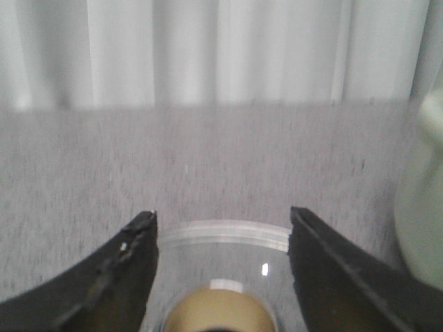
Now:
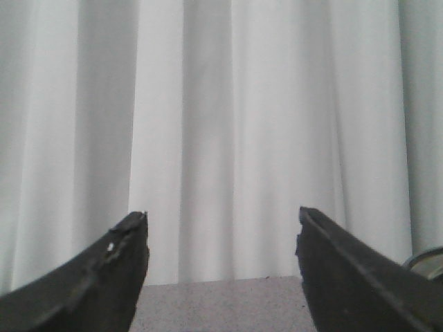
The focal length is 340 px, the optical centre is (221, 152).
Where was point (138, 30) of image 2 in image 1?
out of view
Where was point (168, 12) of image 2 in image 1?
out of view
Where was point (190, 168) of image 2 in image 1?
out of view
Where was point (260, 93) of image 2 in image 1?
out of view
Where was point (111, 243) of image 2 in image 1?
on the gripper
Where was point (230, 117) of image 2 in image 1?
out of view
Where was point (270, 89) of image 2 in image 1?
out of view
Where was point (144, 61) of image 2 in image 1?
out of view
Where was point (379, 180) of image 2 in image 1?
out of view
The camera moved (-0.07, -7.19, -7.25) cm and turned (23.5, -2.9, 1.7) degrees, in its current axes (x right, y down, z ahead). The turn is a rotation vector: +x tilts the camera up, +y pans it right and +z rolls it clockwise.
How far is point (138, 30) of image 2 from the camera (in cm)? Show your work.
In image 1: out of view, so can't triangulate
Depth by eye ≈ 58.3 cm
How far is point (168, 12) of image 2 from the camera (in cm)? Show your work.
In image 1: out of view, so can't triangulate
Depth by eye ≈ 57.3 cm
